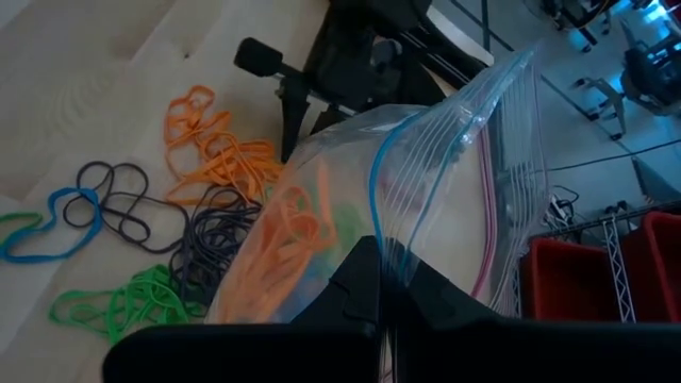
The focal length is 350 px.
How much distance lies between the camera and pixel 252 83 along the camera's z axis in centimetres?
39.9

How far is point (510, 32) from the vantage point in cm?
313.3

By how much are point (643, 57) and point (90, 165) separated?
4716 mm

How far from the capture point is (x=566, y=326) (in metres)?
0.035

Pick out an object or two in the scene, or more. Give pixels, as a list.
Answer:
- zip strip (396, 250)

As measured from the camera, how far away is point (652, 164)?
134.88 inches

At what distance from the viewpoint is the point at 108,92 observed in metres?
0.311

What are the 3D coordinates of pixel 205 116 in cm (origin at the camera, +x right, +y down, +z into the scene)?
(-14.2, -7.8, 35.2)

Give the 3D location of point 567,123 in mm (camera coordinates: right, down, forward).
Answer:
(1945, -604, 2992)

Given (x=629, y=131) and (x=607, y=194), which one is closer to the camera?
(x=607, y=194)

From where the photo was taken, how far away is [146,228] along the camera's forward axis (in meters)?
0.287

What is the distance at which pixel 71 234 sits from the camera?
10.20 inches

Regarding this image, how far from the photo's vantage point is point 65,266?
0.250 m

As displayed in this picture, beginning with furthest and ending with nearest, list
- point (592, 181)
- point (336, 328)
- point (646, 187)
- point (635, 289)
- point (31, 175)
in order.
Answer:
point (646, 187) > point (592, 181) > point (635, 289) > point (31, 175) > point (336, 328)

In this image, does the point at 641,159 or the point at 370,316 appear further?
the point at 641,159

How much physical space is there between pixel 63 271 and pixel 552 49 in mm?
4298

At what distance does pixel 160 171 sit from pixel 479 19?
10.965 ft

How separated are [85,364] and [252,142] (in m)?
0.232
